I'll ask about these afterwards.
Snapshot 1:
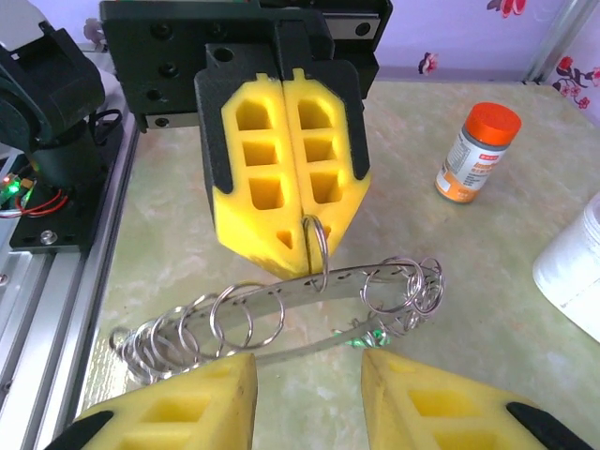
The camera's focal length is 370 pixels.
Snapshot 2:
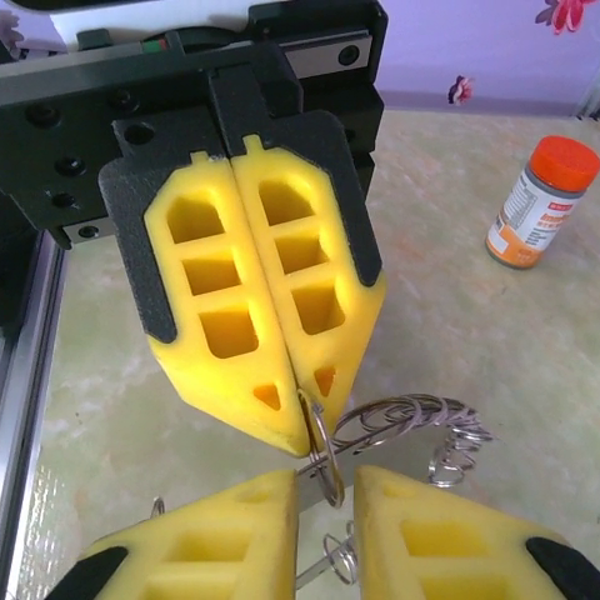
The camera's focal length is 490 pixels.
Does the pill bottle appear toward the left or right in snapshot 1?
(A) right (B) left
A
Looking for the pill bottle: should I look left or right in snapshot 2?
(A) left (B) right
B
